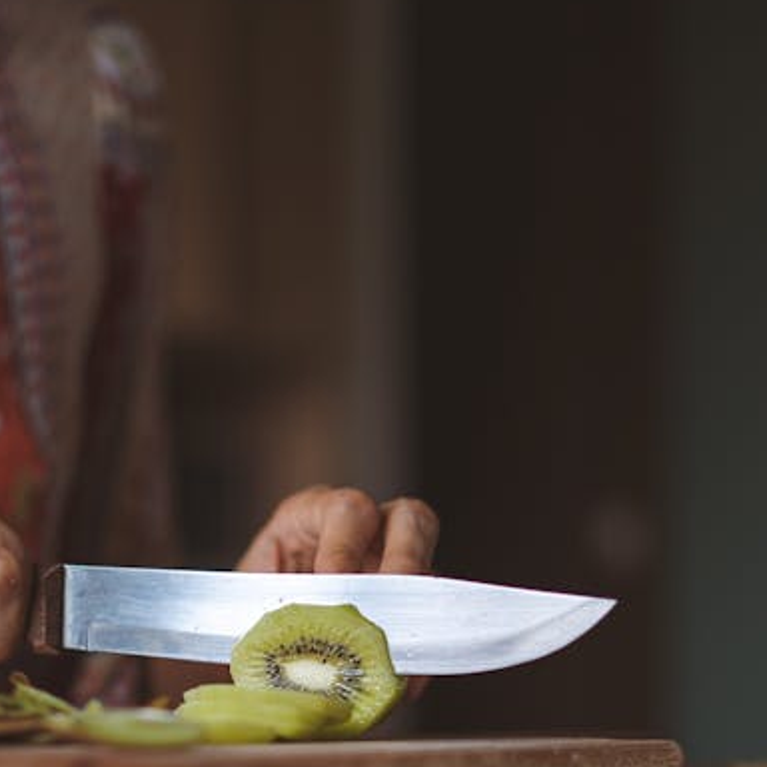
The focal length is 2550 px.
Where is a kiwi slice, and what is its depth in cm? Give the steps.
Pixel: (322, 662)
Endpoints: (246, 634), (404, 690)
Size in the image = sqrt((404 - 246)^2 + (690 - 634)^2) = 168 px
True size: about 4.8 cm
Distance from the camera = focal length * true size / size in the image = 2550 * 4.8 / 168 = 72.9 cm
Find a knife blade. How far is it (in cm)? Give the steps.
Pixel: (242, 598)
Endpoints: (42, 606), (602, 618)
Size in the image = sqrt((602 - 42)^2 + (618 - 606)^2) = 560 px
True size: about 16.9 cm
Distance from the camera = focal length * true size / size in the image = 2550 * 16.9 / 560 = 77.0 cm
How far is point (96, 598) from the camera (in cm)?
76.0
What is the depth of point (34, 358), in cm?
102.9
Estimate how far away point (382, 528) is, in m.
0.848
